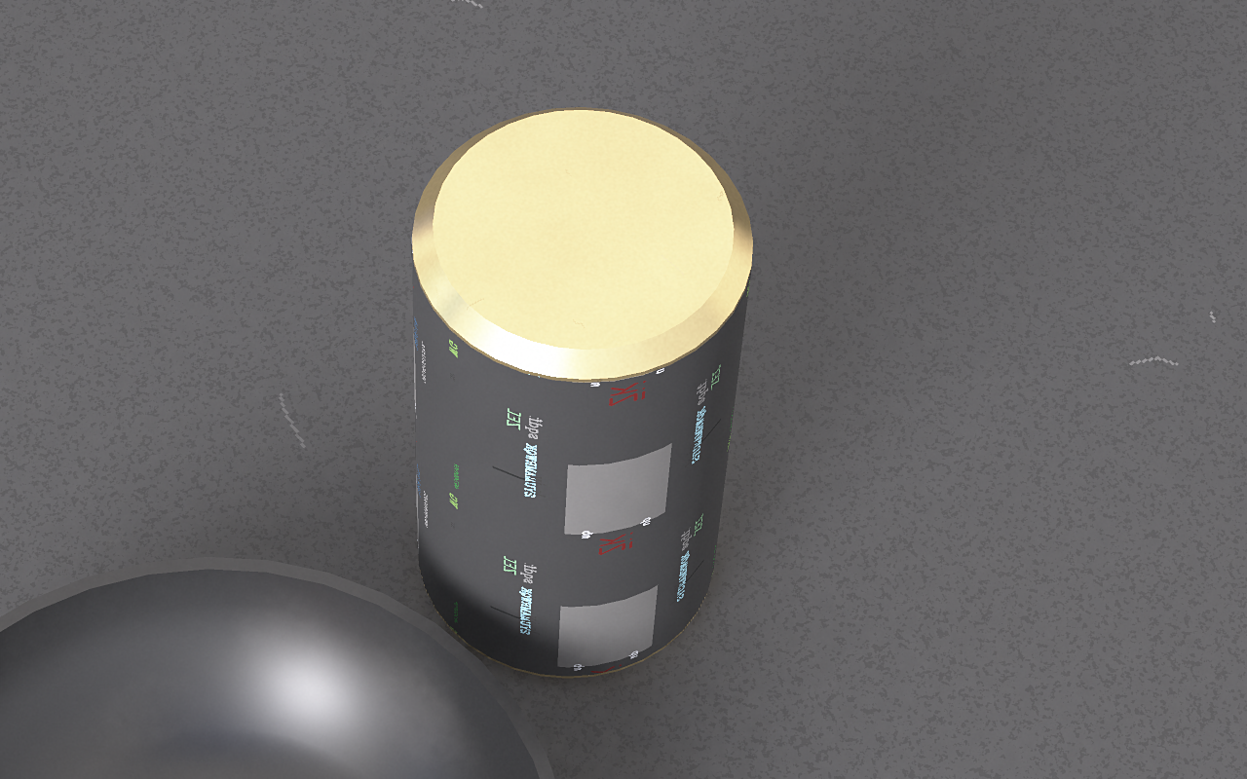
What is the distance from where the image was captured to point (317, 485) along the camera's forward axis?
2.388 ft

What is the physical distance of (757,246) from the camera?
772mm

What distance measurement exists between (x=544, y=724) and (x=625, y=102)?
6.90 inches

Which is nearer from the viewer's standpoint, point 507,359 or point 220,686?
point 507,359

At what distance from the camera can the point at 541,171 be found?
627mm

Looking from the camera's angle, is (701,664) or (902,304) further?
(902,304)

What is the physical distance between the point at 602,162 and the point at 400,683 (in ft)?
0.40

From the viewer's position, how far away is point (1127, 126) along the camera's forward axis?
0.80 meters

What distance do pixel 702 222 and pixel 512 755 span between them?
4.66 inches

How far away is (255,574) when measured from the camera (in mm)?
673

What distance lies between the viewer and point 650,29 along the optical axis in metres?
0.81

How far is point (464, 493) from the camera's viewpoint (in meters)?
0.65

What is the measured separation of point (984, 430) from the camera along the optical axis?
0.74 metres

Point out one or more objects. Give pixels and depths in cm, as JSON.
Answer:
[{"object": "can", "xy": [575, 386], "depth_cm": 60.6}]

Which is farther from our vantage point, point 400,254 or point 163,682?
point 400,254

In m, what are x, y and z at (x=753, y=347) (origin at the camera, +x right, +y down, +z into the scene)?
(0.030, -0.010, 0.755)

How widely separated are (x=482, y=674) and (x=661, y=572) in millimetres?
44

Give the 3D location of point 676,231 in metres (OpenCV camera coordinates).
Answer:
(0.010, -0.030, 0.620)
